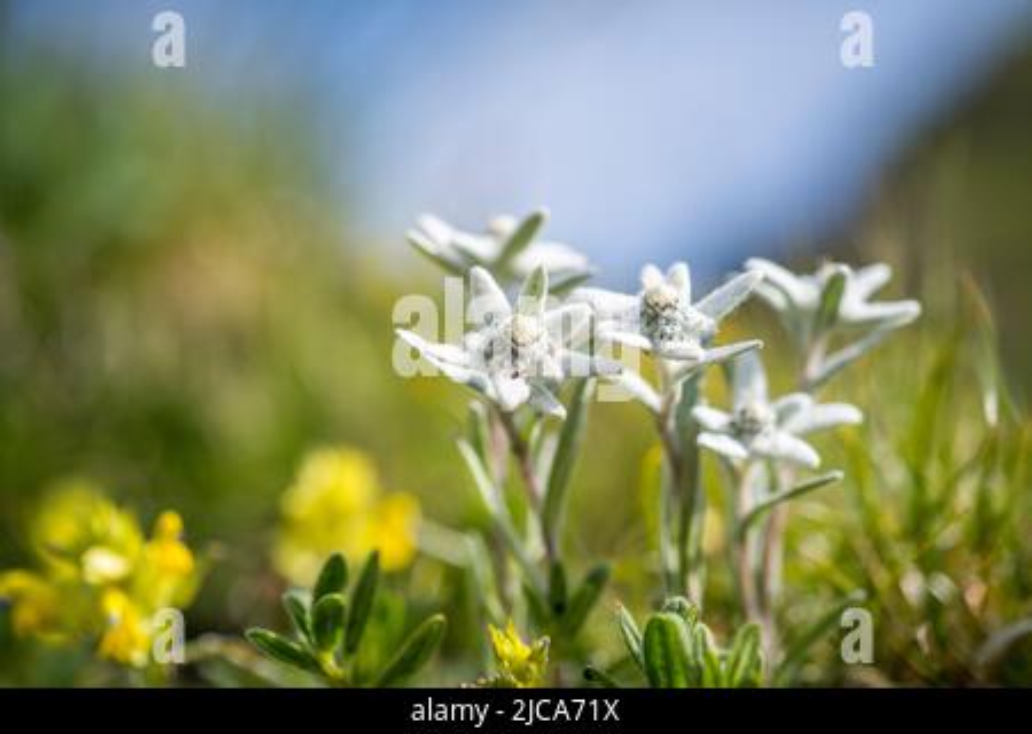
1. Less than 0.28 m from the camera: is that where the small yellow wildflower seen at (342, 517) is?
No.
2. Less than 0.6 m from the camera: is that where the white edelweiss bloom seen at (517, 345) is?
Yes.
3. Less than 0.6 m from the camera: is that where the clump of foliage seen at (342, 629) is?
Yes.
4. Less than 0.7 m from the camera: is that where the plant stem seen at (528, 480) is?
Yes.
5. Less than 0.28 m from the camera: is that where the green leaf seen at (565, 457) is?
No.
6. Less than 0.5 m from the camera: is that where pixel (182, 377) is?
No.
